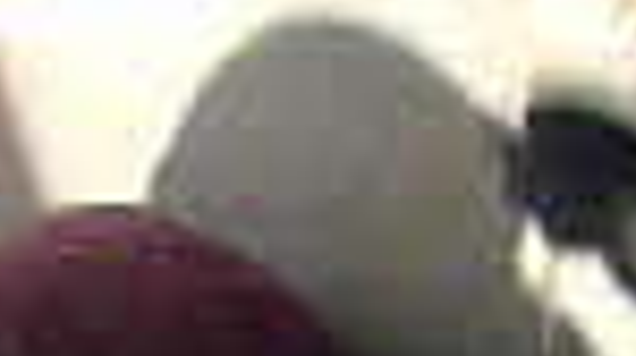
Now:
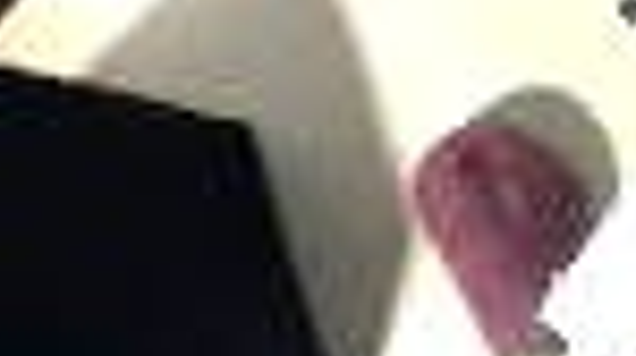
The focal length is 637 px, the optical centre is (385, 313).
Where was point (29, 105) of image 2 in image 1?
out of view
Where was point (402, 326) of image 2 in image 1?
out of view
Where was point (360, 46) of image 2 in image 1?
out of view
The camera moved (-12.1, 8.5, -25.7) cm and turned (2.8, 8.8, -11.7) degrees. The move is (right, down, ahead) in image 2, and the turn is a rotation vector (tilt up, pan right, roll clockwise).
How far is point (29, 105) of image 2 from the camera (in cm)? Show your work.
Same point in image 1: out of view, so can't triangulate
Depth by eye: about 30.0 cm
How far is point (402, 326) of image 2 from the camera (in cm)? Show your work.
Same point in image 1: out of view, so can't triangulate
Depth by eye: about 42.7 cm
